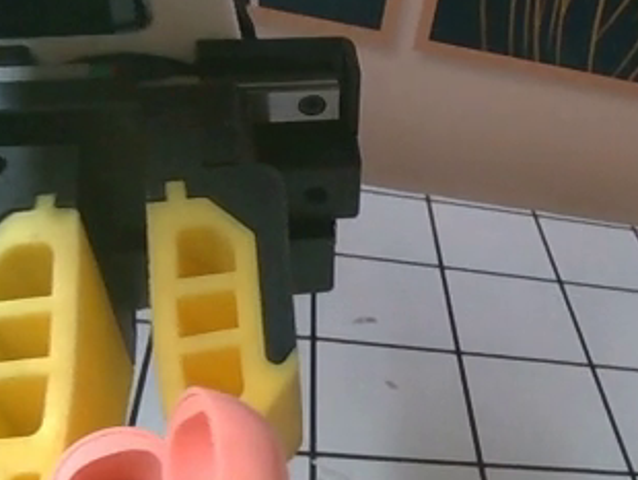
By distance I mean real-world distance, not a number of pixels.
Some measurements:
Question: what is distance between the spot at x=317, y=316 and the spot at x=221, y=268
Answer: Just about 0.406 meters.

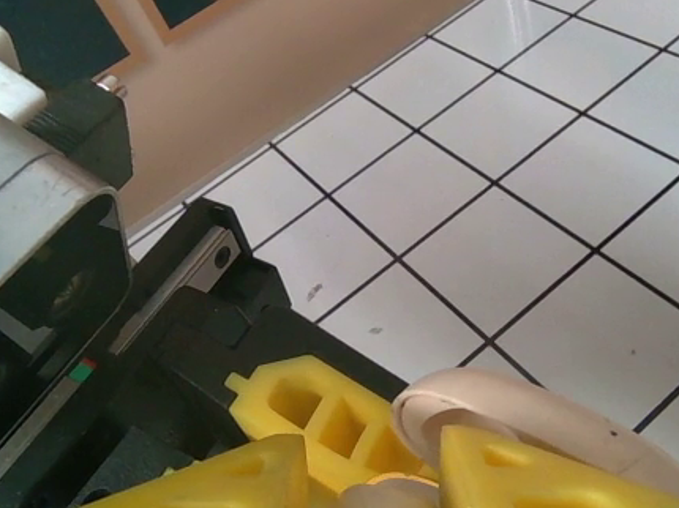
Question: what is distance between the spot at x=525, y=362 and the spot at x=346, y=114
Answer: Just about 0.309 meters.

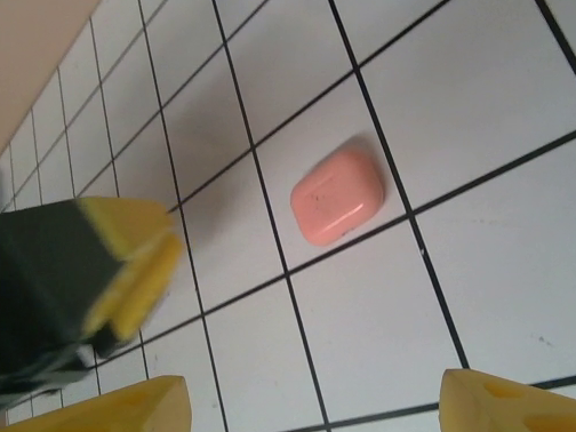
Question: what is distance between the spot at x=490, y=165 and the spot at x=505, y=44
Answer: Just about 0.061 meters.

